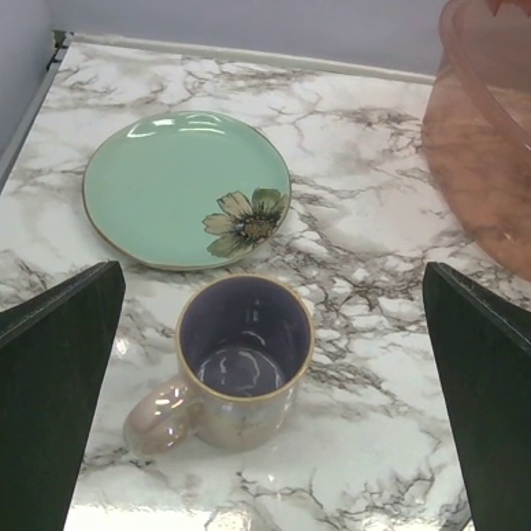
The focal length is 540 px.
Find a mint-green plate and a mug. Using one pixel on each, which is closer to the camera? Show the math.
Mint-green plate: at (186, 189), depth ≈ 53.4 cm
Mug: at (244, 331), depth ≈ 39.2 cm
Compare the depths: 39.2 < 53.4
Closer: mug
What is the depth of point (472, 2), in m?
0.546
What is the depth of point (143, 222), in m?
0.499
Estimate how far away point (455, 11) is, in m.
0.523
